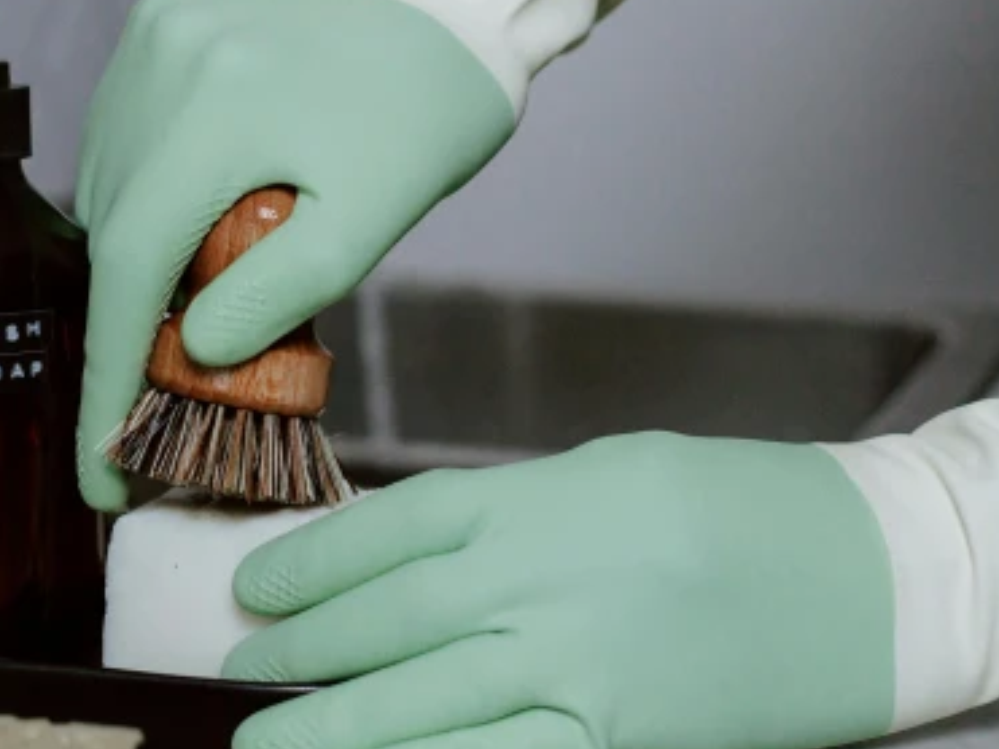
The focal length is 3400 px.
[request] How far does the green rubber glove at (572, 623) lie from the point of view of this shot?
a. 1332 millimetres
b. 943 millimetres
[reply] b
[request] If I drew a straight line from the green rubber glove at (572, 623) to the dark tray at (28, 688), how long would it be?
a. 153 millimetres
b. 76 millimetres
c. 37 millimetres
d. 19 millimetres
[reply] a
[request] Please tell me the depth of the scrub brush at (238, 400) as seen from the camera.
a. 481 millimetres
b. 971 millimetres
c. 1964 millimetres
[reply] b
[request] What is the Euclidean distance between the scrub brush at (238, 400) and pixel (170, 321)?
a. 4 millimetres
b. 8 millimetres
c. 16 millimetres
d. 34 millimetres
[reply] d
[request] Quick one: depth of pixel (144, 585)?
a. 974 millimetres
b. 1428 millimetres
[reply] a
